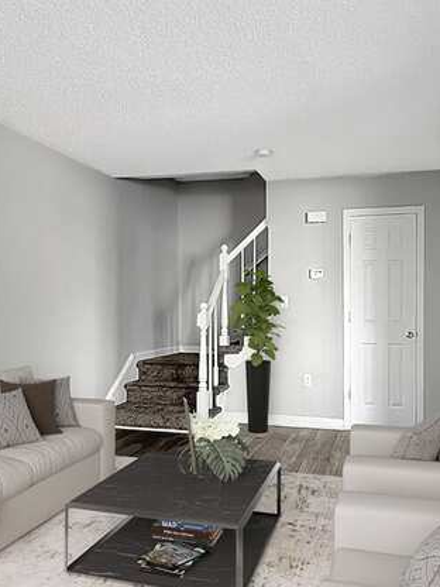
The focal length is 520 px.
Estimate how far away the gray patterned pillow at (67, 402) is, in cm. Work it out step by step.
Opposite edges: (60, 377), (69, 427)
Real span ≈ 33.5 cm
Span in the image = √((69 − 60)² + (427 − 377)²) = 51 px
Depth = focal length × real span / span in the image = 520 × 33.5 / 51 = 341.6 cm
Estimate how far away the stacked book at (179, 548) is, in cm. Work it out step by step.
Opposite edges: (137, 562), (222, 530)
Real span ≈ 41.3 cm
Span in the image = √((222 − 137)² + (562 − 530)²) = 91 px
Depth = focal length × real span / span in the image = 520 × 41.3 / 91 = 236.0 cm
